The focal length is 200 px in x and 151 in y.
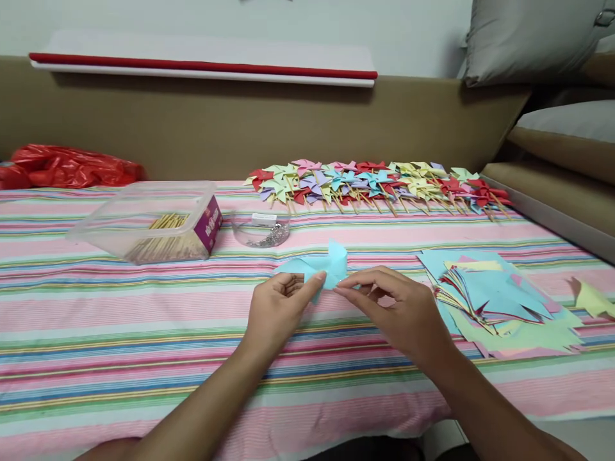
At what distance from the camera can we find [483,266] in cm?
36.3

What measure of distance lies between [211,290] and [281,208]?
31.6cm

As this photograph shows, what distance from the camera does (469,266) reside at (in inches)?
14.35

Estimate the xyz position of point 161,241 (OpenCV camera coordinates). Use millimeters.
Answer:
(-284, 28, 421)

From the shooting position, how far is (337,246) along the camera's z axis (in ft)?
0.909

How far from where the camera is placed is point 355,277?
21.4 cm

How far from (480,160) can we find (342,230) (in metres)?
0.665

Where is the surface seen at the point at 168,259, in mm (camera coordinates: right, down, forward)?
(-253, 71, 394)

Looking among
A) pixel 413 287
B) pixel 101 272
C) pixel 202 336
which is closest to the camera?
pixel 413 287

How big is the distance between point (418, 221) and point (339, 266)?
0.343 meters

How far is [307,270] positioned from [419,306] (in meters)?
0.132

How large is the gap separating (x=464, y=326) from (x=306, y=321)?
0.743ft

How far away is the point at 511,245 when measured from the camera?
1.398 feet

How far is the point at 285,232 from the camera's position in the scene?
468 millimetres

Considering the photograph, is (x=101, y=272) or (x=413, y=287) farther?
(x=101, y=272)

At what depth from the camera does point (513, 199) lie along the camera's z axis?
528mm

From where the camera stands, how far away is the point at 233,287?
342mm

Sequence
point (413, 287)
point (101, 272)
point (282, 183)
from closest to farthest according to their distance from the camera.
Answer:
point (413, 287), point (101, 272), point (282, 183)

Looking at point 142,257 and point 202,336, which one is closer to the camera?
point 202,336

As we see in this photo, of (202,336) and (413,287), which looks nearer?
(413,287)

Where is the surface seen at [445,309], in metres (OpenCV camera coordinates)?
(0.214, 0.161, 0.302)

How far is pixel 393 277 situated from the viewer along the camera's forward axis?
19.8 centimetres

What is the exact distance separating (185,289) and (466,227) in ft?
1.975
